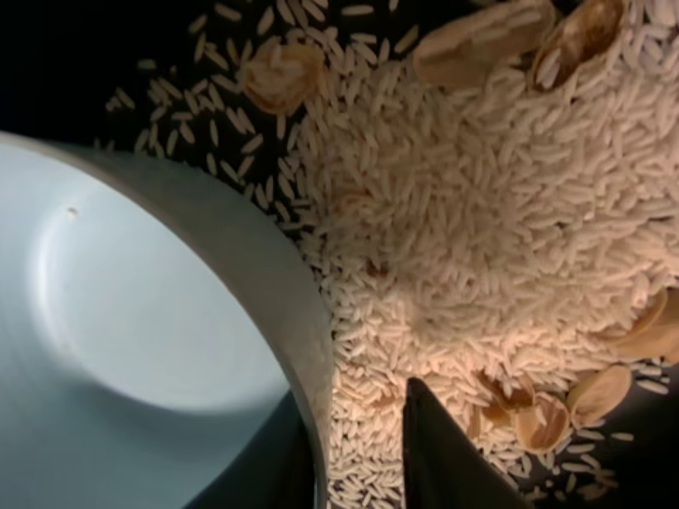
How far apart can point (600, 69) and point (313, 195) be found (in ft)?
0.219

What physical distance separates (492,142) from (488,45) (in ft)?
0.063

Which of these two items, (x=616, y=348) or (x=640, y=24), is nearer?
(x=640, y=24)

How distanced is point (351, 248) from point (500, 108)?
46 millimetres

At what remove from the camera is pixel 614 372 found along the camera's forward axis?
10.9 cm

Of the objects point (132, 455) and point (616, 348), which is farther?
point (132, 455)

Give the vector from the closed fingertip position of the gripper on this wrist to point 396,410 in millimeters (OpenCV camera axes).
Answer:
(14, 9, 32)

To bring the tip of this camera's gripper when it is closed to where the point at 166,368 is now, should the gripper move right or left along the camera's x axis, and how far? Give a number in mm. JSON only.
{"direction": "left", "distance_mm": 54}

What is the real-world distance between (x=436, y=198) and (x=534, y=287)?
31mm

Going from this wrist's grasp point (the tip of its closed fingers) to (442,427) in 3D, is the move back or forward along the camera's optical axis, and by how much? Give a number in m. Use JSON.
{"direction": "back", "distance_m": 0.023}

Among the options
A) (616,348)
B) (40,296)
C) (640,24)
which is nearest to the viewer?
(640,24)

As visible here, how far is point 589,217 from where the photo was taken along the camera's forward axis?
0.098m

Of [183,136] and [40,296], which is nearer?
[183,136]

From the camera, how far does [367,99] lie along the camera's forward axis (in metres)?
0.101

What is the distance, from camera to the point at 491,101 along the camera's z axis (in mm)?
95

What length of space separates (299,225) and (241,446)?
0.072m

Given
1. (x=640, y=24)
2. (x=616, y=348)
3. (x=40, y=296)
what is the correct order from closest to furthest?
(x=640, y=24) < (x=616, y=348) < (x=40, y=296)

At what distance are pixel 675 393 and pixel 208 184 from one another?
12.2 centimetres

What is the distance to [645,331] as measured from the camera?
10.1 centimetres

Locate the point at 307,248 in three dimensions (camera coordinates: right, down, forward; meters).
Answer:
(-0.008, -0.002, 0.119)

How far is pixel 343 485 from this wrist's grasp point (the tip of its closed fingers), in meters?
0.062

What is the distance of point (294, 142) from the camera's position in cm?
11.0

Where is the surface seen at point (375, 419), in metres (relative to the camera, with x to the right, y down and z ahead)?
(0.010, 0.047, 0.131)

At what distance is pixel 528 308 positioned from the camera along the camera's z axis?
0.108m

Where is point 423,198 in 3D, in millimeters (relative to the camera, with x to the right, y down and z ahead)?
(19, -13, 104)

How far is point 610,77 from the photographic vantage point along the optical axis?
3.50 inches

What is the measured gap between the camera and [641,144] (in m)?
0.091
